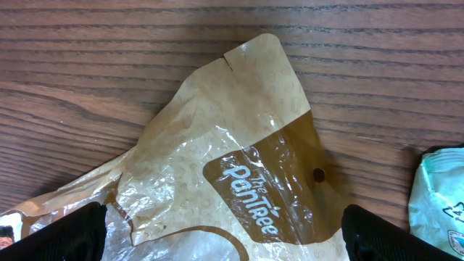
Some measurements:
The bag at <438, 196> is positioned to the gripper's right.
